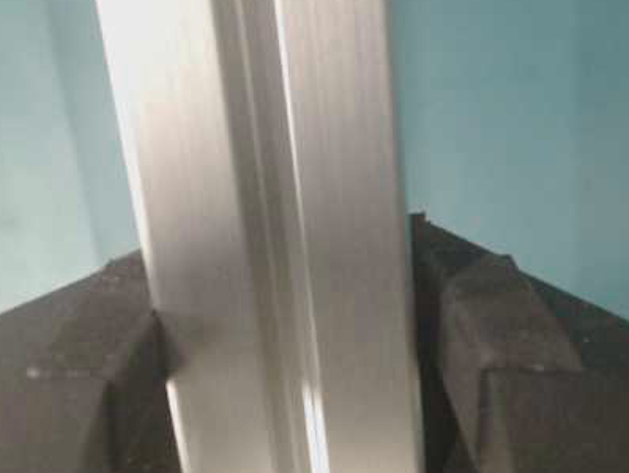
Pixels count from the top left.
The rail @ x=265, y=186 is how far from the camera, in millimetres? ~113 millimetres
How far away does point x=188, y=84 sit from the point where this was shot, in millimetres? ~106 millimetres
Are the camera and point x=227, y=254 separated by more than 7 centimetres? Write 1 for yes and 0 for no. 1
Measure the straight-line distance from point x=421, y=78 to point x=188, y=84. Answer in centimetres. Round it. ~38 centimetres
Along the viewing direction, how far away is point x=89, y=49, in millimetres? ~476 millimetres
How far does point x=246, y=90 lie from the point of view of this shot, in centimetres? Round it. ~11 centimetres
